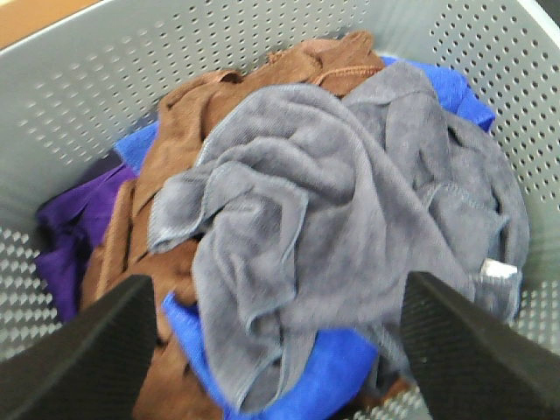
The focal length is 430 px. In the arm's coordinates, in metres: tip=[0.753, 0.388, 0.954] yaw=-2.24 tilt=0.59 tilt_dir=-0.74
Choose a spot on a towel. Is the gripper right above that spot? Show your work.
Towel: at (319, 197)
Going straight down, the gripper lands at: (260, 296)
Error right in the image ≈ 0.039 m
Error up in the image ≈ 0.064 m
Image right, in the arm's axes = (cos(yaw), sin(yaw)) = (cos(-2.24), sin(-2.24)) = (-0.620, -0.784)
Image up, in the arm's axes = (-sin(yaw), cos(yaw)) = (0.784, -0.620)
Move = error right × image right + error up × image up = 0.039 × (-0.620, -0.784) + 0.064 × (0.784, -0.620) = (0.026, -0.070) m
Target = tip + move = (0.753, 0.388) + (0.026, -0.070) = (0.779, 0.318) m
Distance to move = √(0.026² + (-0.070)²) = 0.075 m
Lined up (within 0.02 m)? 0.075 ≥ 0.02, so no
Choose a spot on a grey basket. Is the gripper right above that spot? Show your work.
Grey basket: at (84, 82)
Going straight down, the gripper lands at: (260, 296)
Error right in the image ≈ -0.104 m
Error up in the image ≈ 0.119 m
Image right, in the arm's axes = (cos(yaw), sin(yaw)) = (cos(-2.24), sin(-2.24)) = (-0.620, -0.784)
Image up, in the arm's axes = (-sin(yaw), cos(yaw)) = (0.784, -0.620)
Move = error right × image right + error up × image up = -0.104 × (-0.620, -0.784) + 0.119 × (0.784, -0.620) = (0.158, 0.008) m
Target = tip + move = (0.753, 0.388) + (0.158, 0.008) = (0.911, 0.396) m
Distance to move = √(0.158² + 0.008²) = 0.158 m
Lined up (within 0.02 m)? 0.158 ≥ 0.02, so no
